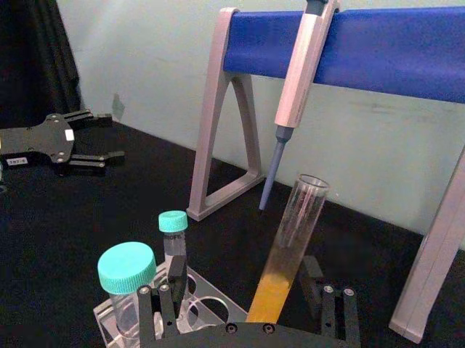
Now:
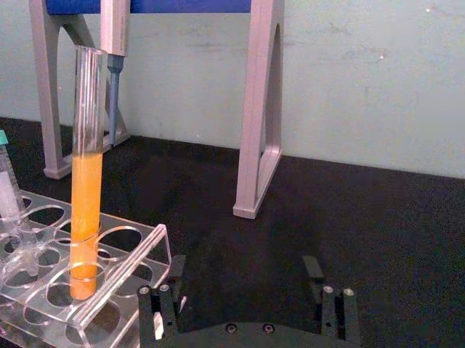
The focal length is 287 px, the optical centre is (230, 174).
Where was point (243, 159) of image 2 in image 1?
[418, 272]
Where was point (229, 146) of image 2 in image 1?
[369, 213]
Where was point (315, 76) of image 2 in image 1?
out of view
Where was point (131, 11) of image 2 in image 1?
[314, 81]
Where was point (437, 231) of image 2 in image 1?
out of view
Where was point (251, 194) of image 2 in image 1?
[418, 314]
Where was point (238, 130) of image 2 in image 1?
[389, 200]
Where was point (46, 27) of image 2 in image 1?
[220, 82]
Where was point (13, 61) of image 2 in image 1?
[172, 90]
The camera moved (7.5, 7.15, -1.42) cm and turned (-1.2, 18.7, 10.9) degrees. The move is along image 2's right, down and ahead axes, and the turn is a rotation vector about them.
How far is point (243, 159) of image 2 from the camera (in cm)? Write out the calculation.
Same point in image 1: (418, 272)
Lens distortion: small
Without the rotation = (418, 272) rotated by (1.2, -18.7, -10.9) degrees = (316, 228)
Parallax in x = 316 − 243 = 73 px
Pixels from centre = 316 − 230 = 86 px
Depth = (focal length × move right − pixels from centre × move ahead) ÷ parallax = (287 × 7.5 − 86 × (-1.42)) ÷ 73 = (2152.5 − (-122.12)) ÷ 73 = 2274.62 ÷ 73 = 31.2 cm
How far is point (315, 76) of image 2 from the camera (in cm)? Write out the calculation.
Same point in image 1: out of view, so can't triangulate
Estimated depth ≈ 39.5 cm
